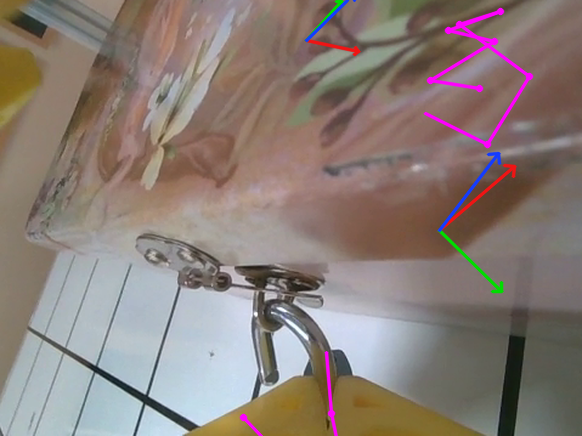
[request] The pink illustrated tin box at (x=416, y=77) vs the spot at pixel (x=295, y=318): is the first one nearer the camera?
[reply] yes
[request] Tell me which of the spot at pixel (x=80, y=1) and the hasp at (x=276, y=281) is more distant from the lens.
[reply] the spot at pixel (x=80, y=1)
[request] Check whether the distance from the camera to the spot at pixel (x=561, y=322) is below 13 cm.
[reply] yes
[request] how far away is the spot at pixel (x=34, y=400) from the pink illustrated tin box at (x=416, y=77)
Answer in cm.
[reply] 49.2 cm
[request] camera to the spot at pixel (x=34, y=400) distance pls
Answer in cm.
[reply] 43.7 cm
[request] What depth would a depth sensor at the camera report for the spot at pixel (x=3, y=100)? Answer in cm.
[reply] 20.4 cm
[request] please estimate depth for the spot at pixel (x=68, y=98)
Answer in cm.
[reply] 70.2 cm
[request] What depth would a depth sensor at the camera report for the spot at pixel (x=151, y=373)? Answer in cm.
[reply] 26.0 cm
